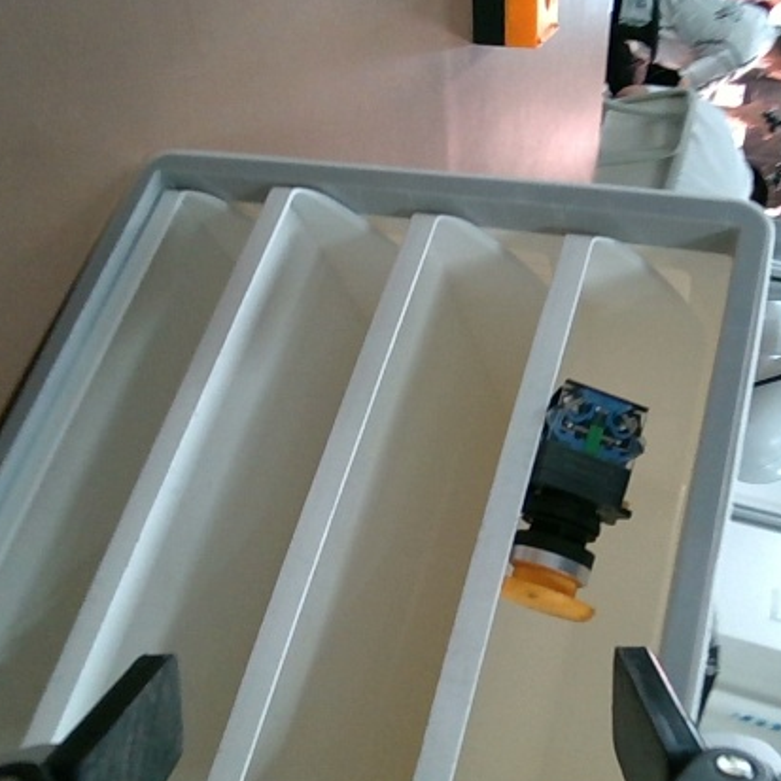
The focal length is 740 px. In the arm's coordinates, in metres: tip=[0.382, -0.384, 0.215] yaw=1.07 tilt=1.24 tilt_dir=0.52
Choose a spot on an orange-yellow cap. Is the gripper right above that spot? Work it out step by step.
Orange-yellow cap: pixel (547, 590)
Going straight down, the gripper lands: left of the picture
Error right in the picture ≈ 0.073 m
Error up in the picture ≈ -0.048 m
Picture right, in the arm's axes = (cos(yaw), sin(yaw)) = (cos(1.07), sin(1.07)) = (0.480, 0.877)
Picture up, in the arm's axes = (-sin(yaw), cos(yaw)) = (-0.877, 0.480)
Move = error right × picture right + error up × picture up = 0.073 × (0.480, 0.877) + (-0.048) × (-0.877, 0.480) = (0.077, 0.041) m
New position = tip + move = (0.382, -0.384) + (0.077, 0.041) = (0.459, -0.343) m
Length of the move = √(0.077² + 0.041²) = 0.087 m
Lined up (within 0.02 m)? 0.087 ≥ 0.02, so no
